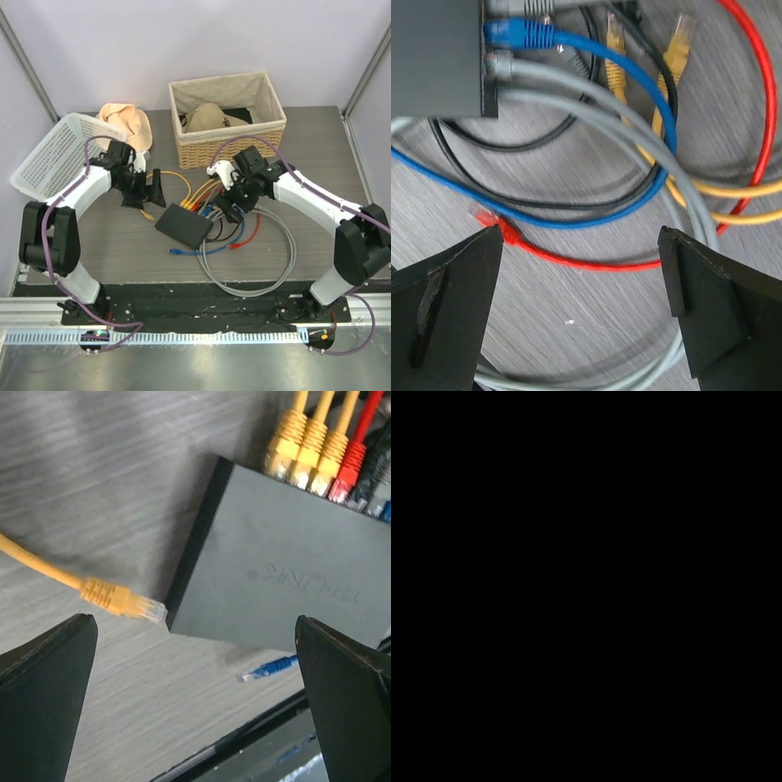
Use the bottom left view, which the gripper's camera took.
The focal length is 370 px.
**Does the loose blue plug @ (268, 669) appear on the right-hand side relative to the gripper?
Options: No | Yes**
Yes

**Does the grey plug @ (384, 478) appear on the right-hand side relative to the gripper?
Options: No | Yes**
Yes

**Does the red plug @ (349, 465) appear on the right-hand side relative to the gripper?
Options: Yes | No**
Yes

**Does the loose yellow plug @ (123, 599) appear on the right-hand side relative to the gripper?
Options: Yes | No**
No

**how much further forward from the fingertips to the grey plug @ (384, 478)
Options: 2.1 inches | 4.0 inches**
4.0 inches

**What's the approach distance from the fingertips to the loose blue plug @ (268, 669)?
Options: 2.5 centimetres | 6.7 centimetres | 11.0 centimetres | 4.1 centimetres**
4.1 centimetres

